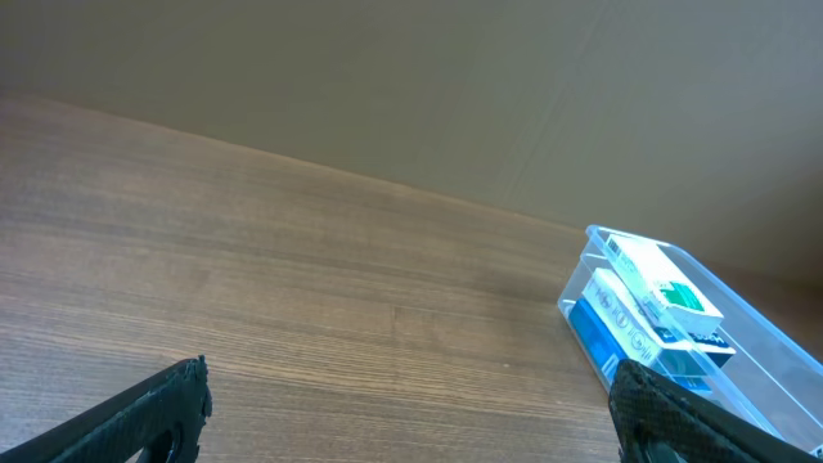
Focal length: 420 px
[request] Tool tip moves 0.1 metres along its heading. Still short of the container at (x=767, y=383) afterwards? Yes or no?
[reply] Yes.
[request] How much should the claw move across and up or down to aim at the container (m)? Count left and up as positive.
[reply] -0.302, -0.199
